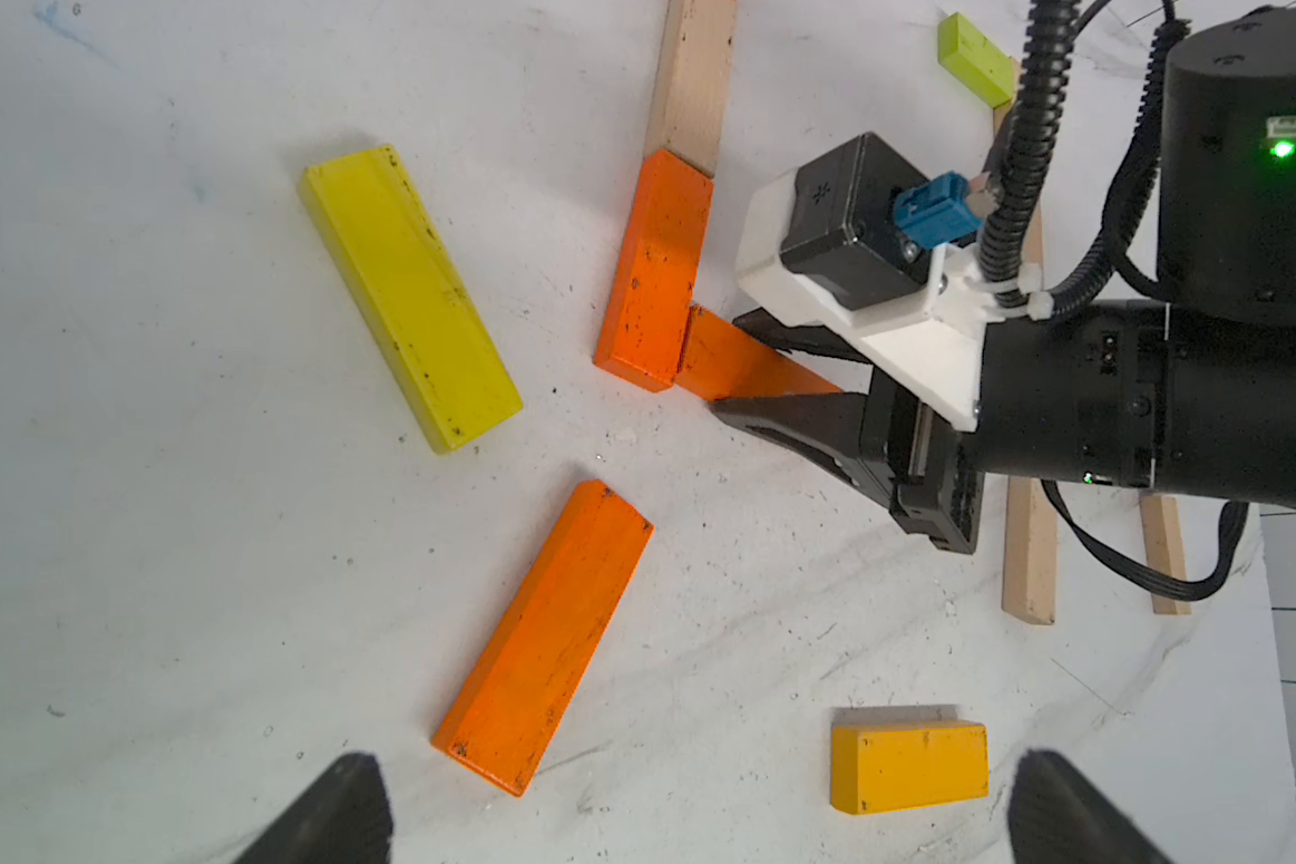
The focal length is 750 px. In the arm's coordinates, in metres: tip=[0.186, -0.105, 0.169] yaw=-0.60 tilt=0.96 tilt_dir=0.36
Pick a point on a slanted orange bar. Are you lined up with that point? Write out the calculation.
Slanted orange bar: pixel (506, 711)
Where the gripper would land if lowered straight down: (336, 671)
Error right in the image ≈ 0.045 m
Error up in the image ≈ -0.012 m
Image right, in the arm's axes = (cos(yaw), sin(yaw)) = (cos(-0.60), sin(-0.60)) = (0.825, -0.565)
Image up, in the arm's axes = (-sin(yaw), cos(yaw)) = (0.565, 0.825)
Move = error right · image right + error up · image up = 0.045 · (0.825, -0.565) + (-0.012) · (0.565, 0.825) = (0.030, -0.035) m
New position = tip + move = (0.186, -0.105) + (0.030, -0.035) = (0.216, -0.140) m
Distance to move = √(0.030² + (-0.035)²) = 0.046 m
Lined up (within 0.02 m)? 0.046 ≥ 0.02, so no
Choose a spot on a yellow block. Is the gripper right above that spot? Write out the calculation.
Yellow block: pixel (358, 192)
Where the gripper would land if lowered straight down: (336, 671)
Error right in the image ≈ -0.012 m (measured in the arm's xy plane; from this camera angle, the point appears right of the landing spot)
Error up in the image ≈ 0.127 m
Image right, in the arm's axes = (cos(yaw), sin(yaw)) = (cos(-0.60), sin(-0.60)) = (0.825, -0.565)
Image up, in the arm's axes = (-sin(yaw), cos(yaw)) = (0.565, 0.825)
Move = error right · image right + error up · image up = -0.012 · (0.825, -0.565) + 0.127 · (0.565, 0.825) = (0.062, 0.112) m
New position = tip + move = (0.186, -0.105) + (0.062, 0.112) = (0.248, 0.007) m
Distance to move = √(0.062² + 0.112²) = 0.128 m
Lined up (within 0.02 m)? 0.128 ≥ 0.02, so no
